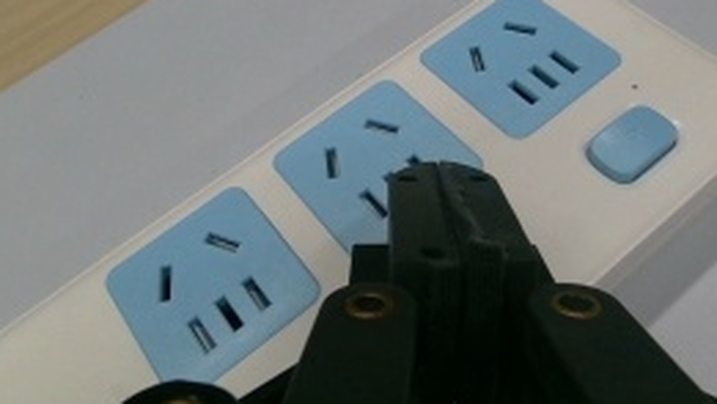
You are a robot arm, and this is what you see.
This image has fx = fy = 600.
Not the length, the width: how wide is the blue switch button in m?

0.012 meters

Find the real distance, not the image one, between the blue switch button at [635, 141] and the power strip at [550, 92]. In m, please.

0.022 meters

